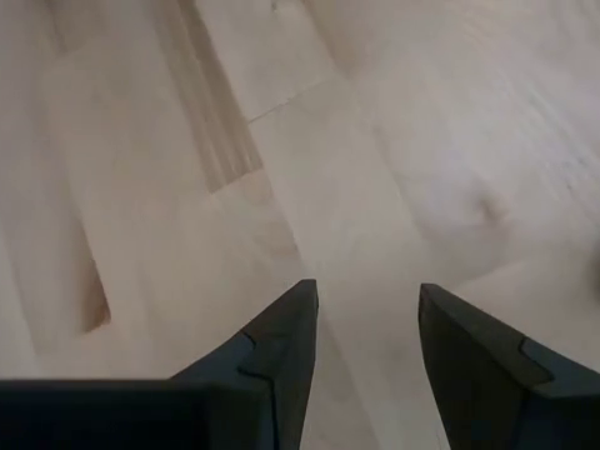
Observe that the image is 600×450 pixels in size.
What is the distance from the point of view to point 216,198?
181 millimetres

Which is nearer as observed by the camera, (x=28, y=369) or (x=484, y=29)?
(x=484, y=29)

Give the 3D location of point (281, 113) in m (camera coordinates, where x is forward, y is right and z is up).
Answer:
(0.175, -0.007, 0.048)

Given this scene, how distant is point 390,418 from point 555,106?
0.431 feet

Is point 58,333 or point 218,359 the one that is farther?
point 58,333

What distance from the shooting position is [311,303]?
0.303 feet

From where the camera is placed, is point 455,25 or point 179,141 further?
point 179,141

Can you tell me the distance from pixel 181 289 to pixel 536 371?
0.497 feet

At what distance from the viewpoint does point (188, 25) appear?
19.3 centimetres

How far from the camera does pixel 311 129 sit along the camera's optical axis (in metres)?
0.17

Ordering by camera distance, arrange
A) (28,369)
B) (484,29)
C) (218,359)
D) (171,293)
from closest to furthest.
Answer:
(218,359), (484,29), (171,293), (28,369)

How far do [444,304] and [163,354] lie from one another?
0.452ft

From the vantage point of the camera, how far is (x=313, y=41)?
0.569 ft

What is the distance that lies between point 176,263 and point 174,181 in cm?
3.7

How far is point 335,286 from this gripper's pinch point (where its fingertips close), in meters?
0.05

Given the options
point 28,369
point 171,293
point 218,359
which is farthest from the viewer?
point 28,369

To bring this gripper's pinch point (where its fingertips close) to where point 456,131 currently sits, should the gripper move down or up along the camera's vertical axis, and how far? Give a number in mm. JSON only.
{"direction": "up", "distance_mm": 55}

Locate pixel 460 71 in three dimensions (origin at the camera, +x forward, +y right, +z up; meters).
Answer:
(0.153, 0.063, 0.060)

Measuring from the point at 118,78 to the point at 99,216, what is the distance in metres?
0.07

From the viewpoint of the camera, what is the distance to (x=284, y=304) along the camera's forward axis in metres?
0.09

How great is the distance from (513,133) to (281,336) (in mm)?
123

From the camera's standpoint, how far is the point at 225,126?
0.18 meters

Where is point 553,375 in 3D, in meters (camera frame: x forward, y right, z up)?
(0.057, 0.038, -0.023)

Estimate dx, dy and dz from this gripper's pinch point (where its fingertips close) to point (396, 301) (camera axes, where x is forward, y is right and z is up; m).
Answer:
(0.045, 0.018, -0.010)

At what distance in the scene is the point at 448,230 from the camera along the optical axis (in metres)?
0.15

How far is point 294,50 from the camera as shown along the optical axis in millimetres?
176

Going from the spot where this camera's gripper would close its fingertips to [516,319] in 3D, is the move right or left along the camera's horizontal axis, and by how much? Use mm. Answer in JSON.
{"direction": "right", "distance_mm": 59}
